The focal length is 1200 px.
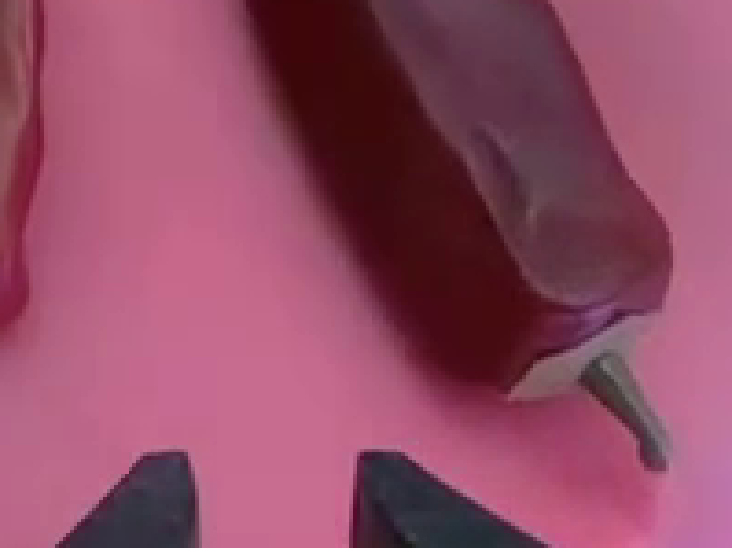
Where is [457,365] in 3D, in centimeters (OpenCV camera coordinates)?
(1.5, 1.6, 20.8)

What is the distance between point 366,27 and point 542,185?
0.125ft

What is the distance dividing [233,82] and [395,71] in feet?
0.13

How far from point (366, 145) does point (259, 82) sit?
0.110ft

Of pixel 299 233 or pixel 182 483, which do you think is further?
pixel 299 233

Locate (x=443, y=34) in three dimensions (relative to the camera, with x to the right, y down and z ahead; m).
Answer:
(0.011, -0.037, 0.194)

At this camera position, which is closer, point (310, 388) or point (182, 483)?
point (182, 483)

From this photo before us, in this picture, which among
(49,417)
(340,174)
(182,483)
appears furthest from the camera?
(340,174)

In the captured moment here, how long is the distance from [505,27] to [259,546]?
0.09 m

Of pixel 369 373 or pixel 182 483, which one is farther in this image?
pixel 369 373

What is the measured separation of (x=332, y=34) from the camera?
20.0 centimetres

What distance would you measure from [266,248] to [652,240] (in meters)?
0.06

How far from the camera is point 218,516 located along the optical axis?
0.613ft

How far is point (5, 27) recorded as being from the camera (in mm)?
178

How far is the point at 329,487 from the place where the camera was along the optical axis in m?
0.19

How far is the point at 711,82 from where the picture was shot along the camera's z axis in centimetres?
19.5

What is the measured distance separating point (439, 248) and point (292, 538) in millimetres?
51

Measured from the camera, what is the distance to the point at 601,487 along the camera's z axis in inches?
8.05

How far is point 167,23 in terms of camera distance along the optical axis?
0.22 m

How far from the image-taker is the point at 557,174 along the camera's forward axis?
0.615 feet

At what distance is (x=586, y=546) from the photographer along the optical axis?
20.0 centimetres

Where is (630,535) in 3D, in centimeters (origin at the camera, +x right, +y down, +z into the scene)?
(4.2, 4.2, 20.2)

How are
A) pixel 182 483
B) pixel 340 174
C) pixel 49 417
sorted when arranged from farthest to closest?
pixel 340 174 > pixel 49 417 > pixel 182 483
